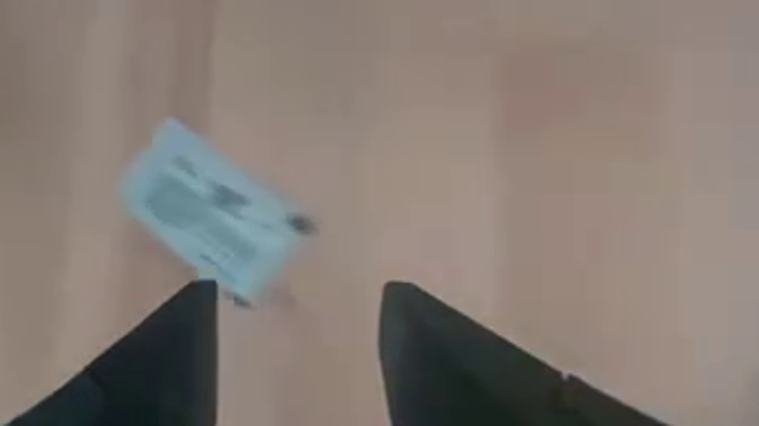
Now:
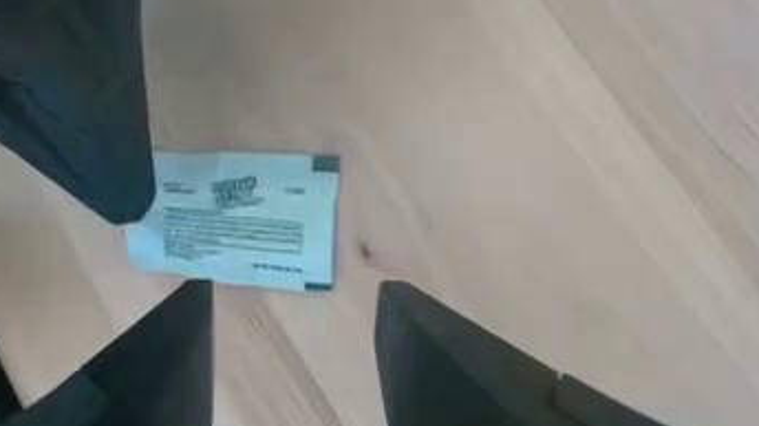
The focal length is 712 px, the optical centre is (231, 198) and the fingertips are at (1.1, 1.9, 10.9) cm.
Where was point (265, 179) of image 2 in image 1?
[252, 206]
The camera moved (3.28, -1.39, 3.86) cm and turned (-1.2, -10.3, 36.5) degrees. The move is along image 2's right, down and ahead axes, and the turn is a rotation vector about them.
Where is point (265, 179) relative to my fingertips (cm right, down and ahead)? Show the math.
Match in image 1: (252, 206)
Lens distortion: small
Corrected for the turn = (252, 206) rotated by (1.2, 10.3, -36.5) degrees = (370, 138)
Shift in x = 370 - 265 = 105 px
Pixels from centre = 370 - 231 = 139 px
Depth = (focal length × move right - pixels from centre × move ahead) / shift = (712 × 3.28 - 139 × 3.86) / 105 = (2335.36 - 536.54) / 105 = 1798.82 / 105 = 17.1 cm
Right of the camera = (x - centre x) × depth / focal length = (265 - 231) × 17.1 / 712 = 0.8 cm
Down from the camera = (y - centre y) × depth / focal length = (179 - 198) × 17.1 / 712 = -0.5 cm
Offset = (right, down, depth) - fingertips = (0.8, -0.5, 17.1) - (1.1, 1.9, 10.9) = (-0.3, -2.4, 6.2) cm
Between the fingers? no
